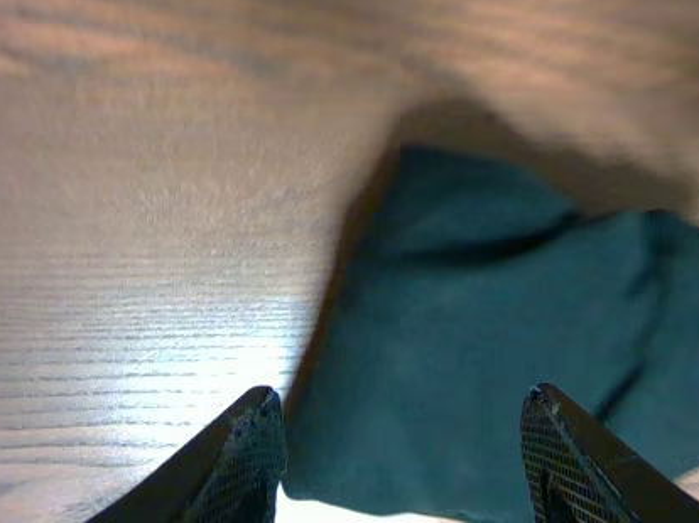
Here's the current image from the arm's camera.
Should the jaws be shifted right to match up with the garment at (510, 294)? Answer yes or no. yes
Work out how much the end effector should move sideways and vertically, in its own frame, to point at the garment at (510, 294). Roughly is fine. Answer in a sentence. To line the gripper up with the garment at (510, 294) in its own frame, it should move 2 inches right and 2 inches down.
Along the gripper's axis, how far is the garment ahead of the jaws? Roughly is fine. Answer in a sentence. The approach depth from the fingertips to the garment is about 5 inches.
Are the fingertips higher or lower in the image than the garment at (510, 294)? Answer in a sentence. In the image, the fingertips appear lower than the garment at (510, 294).
